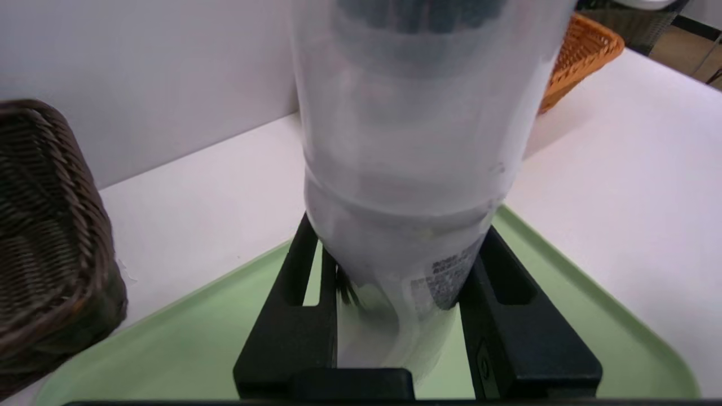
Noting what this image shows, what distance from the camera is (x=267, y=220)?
0.346m

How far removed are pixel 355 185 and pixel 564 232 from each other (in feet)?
1.023

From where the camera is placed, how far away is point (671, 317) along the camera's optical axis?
290 mm

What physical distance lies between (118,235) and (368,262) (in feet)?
1.042

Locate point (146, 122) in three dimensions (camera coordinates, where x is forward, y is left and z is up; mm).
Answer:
(342, 203, 79)

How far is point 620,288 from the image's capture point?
0.305 metres

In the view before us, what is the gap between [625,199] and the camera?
1.199 ft

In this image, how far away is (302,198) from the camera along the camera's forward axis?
14.32 inches

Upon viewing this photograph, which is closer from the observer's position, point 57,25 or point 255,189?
point 57,25

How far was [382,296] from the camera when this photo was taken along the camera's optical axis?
0.389ft

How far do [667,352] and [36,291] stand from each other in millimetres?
483

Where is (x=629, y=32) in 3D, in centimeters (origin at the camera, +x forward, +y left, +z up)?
(135.8, -101.6, 65.4)

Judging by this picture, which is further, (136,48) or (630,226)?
(630,226)

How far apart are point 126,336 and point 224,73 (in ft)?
0.813

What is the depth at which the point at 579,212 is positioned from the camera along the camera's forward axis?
35.5cm

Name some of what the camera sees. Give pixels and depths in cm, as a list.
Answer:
- green tray [186,332]: 27.6 cm

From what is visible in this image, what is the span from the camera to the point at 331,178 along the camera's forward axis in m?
0.102

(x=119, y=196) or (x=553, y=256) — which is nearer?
(x=553, y=256)
